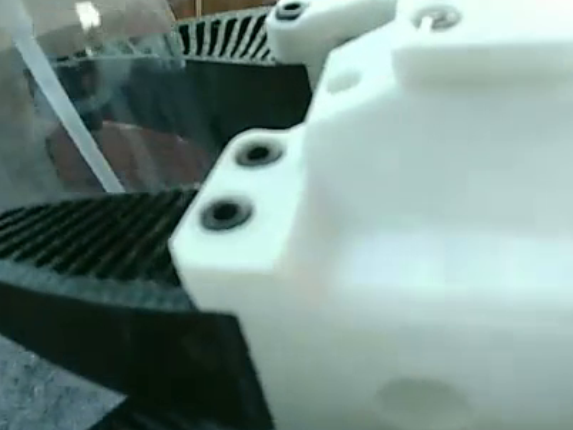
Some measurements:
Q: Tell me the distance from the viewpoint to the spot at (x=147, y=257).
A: approx. 89 mm
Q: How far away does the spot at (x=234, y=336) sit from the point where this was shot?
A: approx. 82 mm
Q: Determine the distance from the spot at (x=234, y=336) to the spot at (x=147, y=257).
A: approx. 18 mm
